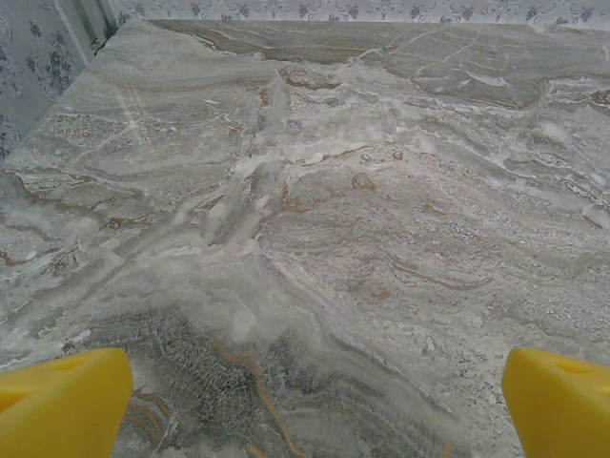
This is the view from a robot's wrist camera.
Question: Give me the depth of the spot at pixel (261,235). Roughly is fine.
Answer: about 0.20 m

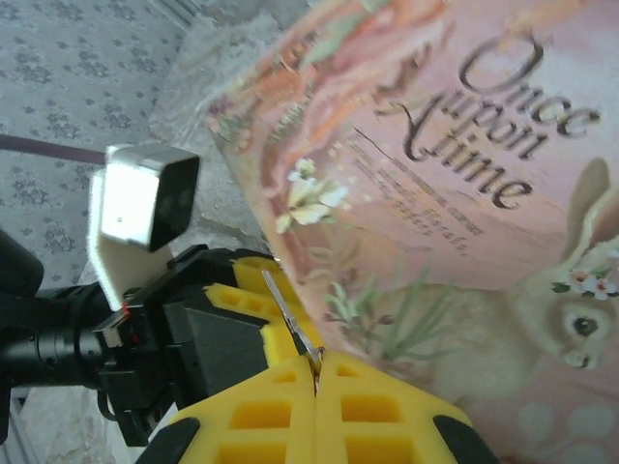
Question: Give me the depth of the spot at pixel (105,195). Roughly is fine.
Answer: about 0.16 m

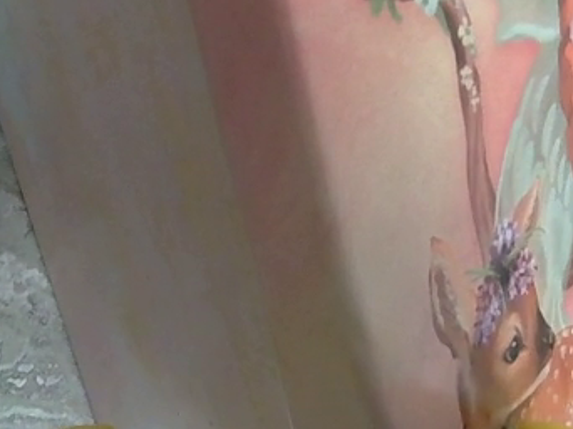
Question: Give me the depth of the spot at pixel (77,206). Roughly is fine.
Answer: about 0.11 m

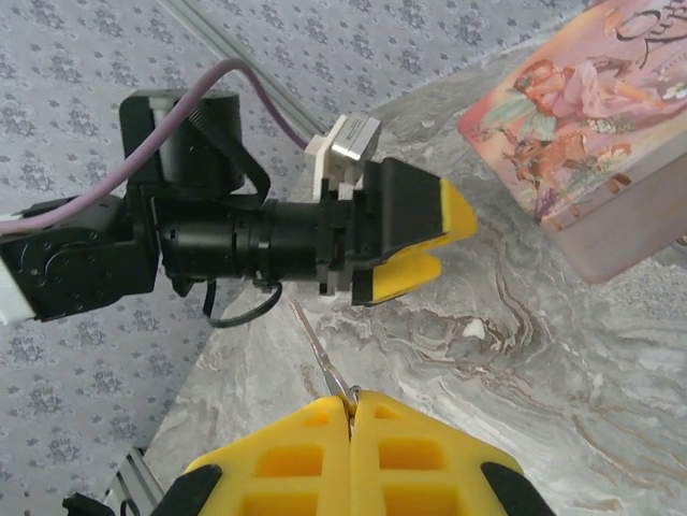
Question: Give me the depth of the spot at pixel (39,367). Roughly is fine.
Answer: about 0.62 m

